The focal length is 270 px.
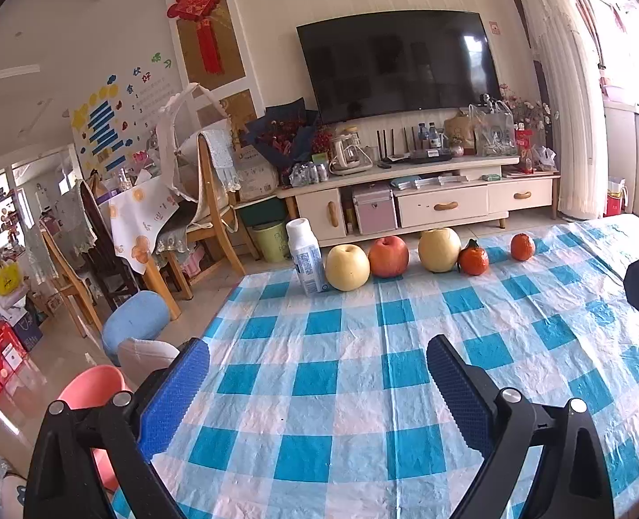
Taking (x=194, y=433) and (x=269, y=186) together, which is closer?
(x=194, y=433)

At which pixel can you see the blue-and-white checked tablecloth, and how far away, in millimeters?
(344, 396), 291 millimeters

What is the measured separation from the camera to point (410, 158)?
4.665 ft

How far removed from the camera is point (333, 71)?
4.482 feet

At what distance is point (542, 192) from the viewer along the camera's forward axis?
1275 millimetres

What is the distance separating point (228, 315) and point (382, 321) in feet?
0.949

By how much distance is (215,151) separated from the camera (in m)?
1.255

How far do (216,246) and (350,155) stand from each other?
3.981ft

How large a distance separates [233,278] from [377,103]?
1423 mm

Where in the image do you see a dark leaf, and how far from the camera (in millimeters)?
(473, 243), 424 millimeters

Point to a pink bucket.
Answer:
[91, 391]

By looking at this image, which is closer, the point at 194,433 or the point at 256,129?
the point at 194,433

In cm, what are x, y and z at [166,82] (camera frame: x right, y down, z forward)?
(-114.1, -133.2, 149.1)

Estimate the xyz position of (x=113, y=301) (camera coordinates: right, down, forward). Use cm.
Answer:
(-138.2, 27.4, 143.9)

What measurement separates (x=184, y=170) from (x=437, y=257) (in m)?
1.531

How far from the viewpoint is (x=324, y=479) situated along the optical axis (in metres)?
0.200

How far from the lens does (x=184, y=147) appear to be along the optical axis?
140.8cm

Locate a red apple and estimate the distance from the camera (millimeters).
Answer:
(388, 256), 467 millimeters

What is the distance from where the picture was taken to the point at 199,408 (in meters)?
0.305

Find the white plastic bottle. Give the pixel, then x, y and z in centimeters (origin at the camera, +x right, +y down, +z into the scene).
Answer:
[305, 256], at (-2.3, -0.5, 46.9)

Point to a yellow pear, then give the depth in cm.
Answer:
[346,267], 45.7 cm

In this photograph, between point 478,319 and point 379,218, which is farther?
point 379,218

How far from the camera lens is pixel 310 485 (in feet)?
0.642
